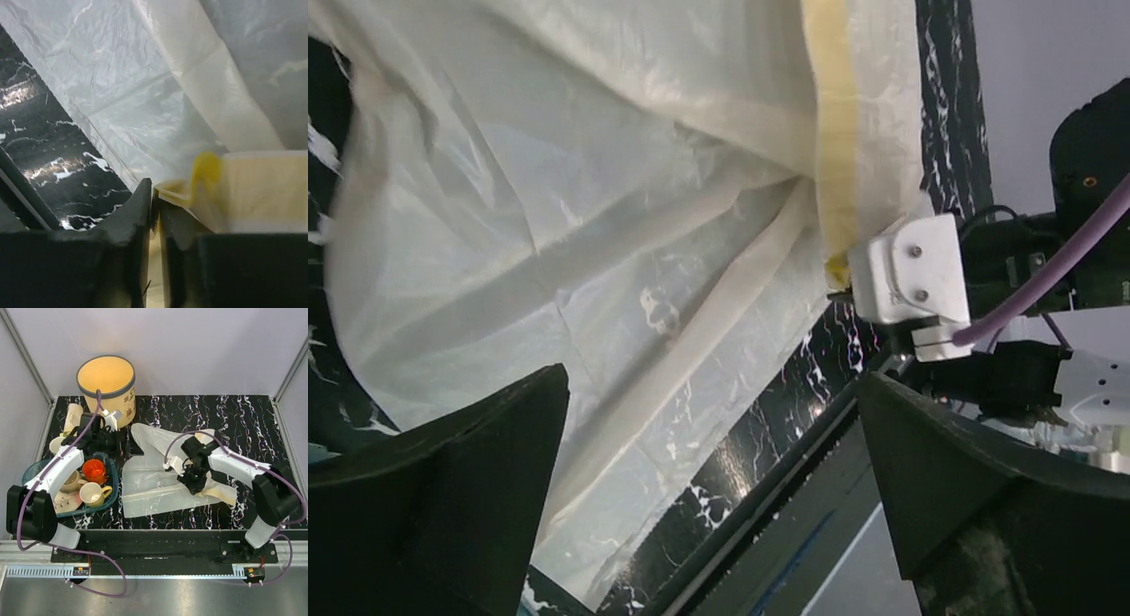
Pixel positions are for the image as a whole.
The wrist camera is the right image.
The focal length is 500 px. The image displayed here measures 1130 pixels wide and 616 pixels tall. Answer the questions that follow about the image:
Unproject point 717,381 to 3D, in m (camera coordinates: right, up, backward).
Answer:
(-0.003, -0.052, -0.381)

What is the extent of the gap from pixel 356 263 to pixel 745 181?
25.2 centimetres

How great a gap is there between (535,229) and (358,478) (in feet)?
0.756

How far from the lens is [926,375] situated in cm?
59.7

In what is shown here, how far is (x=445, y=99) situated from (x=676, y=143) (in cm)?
14.0

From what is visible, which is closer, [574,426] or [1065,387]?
[574,426]

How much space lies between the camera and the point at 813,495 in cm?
47.7

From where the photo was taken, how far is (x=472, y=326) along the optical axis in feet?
0.852

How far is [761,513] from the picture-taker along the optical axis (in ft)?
1.411

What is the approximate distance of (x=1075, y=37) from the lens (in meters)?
0.598

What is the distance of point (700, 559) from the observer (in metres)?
0.388

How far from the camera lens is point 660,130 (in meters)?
0.326

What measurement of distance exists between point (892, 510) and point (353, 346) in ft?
0.778

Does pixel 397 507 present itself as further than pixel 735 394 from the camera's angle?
No

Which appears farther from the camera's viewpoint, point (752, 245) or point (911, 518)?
point (752, 245)

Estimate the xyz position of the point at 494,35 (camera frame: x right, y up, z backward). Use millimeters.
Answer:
(-115, 142, -253)

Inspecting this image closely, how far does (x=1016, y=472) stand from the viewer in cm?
7.4
